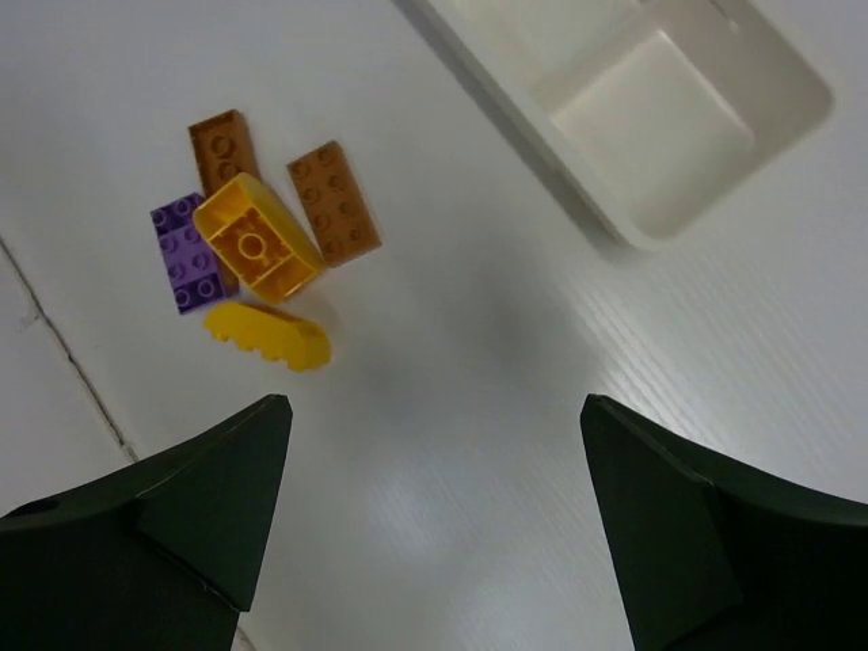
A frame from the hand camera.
If rows were numbered upward starting from the bottom edge, which of the brown lego near column 335, row 210 or the yellow curved lego near column 293, row 339 would be in a lower-numbered row? -> the yellow curved lego
If a printer prints this photo starting from its top edge, which of the yellow curved lego near column 293, row 339 or the brown lego near column 335, row 210 gets printed first? -> the brown lego
